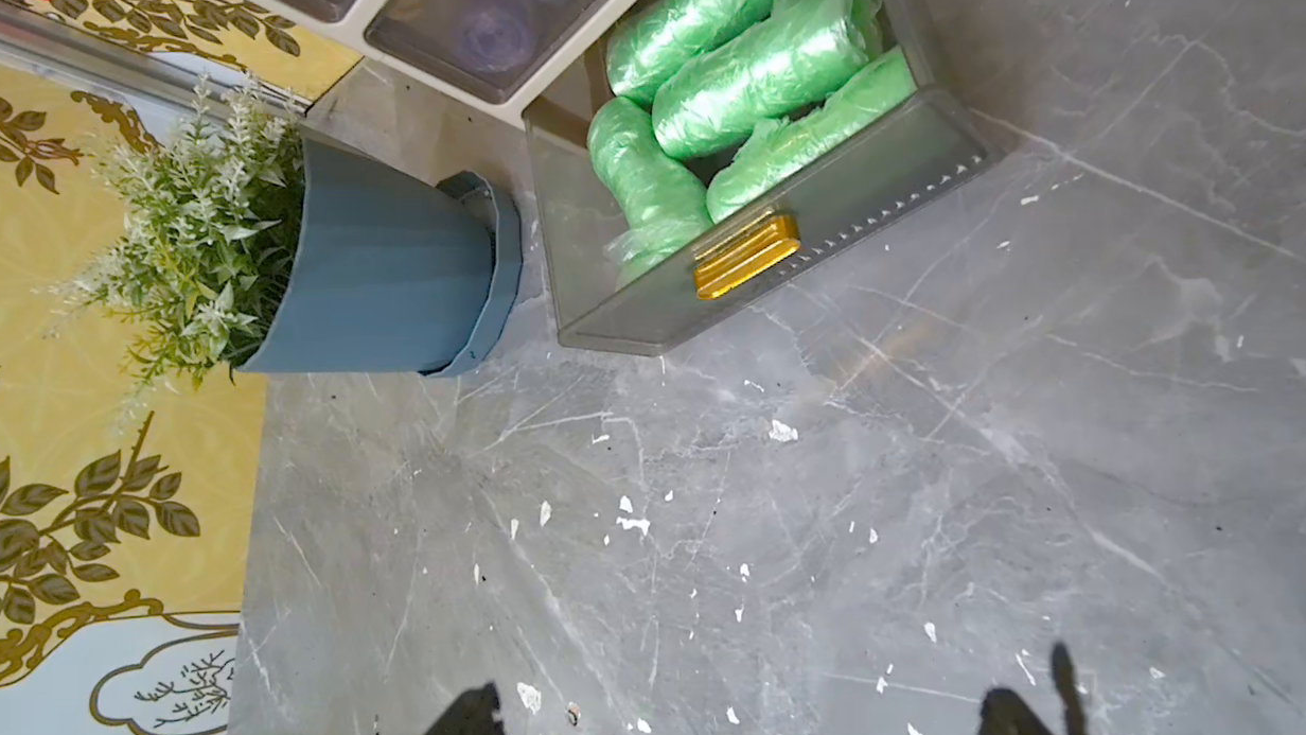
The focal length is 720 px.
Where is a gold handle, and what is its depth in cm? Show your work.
Position in the image: (766, 244)
Endpoints: (695, 287), (796, 227)
Apparent span = √((796 − 695)² + (287 − 227)²) = 117 px
Real span ≈ 4.7 cm
Depth = focal length × real span / apparent span = 720 × 4.7 / 117 = 28.9 cm
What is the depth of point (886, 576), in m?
0.271
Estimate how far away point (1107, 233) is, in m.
0.243
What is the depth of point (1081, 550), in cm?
23.2
